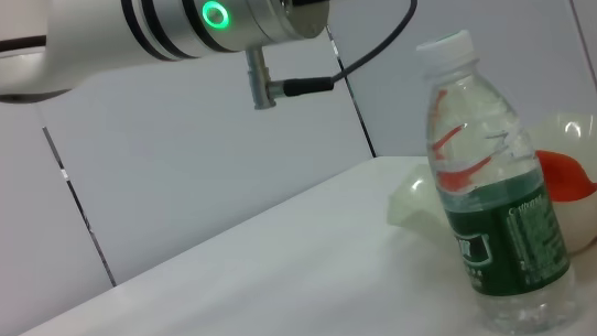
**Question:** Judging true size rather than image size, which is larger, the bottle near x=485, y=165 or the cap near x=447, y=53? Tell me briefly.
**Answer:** the bottle

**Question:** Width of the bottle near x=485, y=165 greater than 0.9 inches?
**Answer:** Yes

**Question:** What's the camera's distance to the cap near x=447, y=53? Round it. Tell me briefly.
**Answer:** 14 inches.

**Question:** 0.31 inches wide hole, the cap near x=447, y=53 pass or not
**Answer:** No

